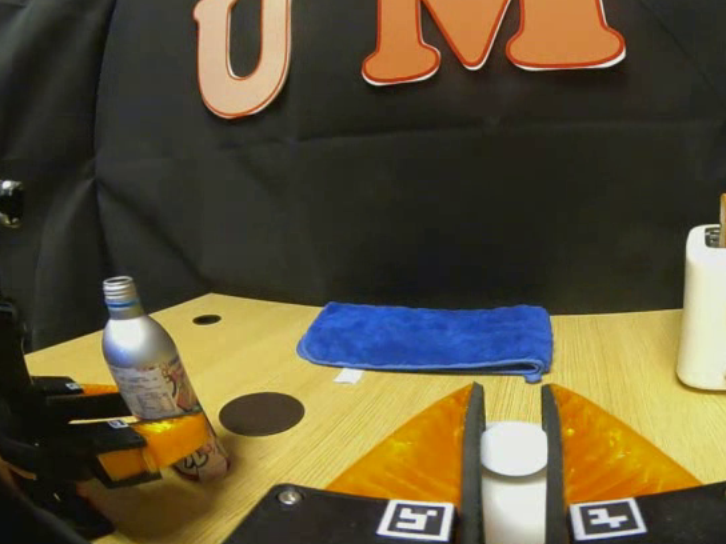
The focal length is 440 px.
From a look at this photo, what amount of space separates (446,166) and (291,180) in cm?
26.8

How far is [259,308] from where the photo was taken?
2.631 ft

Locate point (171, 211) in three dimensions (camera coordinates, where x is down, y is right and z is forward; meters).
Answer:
(-0.127, -0.442, 0.884)

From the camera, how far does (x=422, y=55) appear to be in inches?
19.52

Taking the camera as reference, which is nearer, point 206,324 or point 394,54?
point 394,54

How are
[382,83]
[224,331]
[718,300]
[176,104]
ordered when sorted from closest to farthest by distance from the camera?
1. [718,300]
2. [382,83]
3. [224,331]
4. [176,104]

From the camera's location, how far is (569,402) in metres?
0.124

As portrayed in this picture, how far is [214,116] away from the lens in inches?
28.47

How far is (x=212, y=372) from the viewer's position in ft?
1.844

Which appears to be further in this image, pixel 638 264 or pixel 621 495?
pixel 638 264

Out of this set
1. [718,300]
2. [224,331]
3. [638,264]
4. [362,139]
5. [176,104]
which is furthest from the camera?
[176,104]

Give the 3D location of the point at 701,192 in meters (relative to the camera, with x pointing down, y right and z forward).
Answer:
(-0.101, 0.417, 0.398)

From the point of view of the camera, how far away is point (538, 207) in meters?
0.513

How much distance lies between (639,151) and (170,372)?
56.1 cm

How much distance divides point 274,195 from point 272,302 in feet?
0.781

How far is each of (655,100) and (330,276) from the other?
578mm

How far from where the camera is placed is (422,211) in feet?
1.949

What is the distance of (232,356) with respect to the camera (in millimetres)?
608

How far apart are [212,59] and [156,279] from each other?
547mm

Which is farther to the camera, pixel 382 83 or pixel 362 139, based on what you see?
pixel 362 139

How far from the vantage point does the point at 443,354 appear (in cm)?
51.3

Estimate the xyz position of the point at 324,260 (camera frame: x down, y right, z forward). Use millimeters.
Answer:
(-20, -64, 714)

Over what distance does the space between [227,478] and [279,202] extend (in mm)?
507
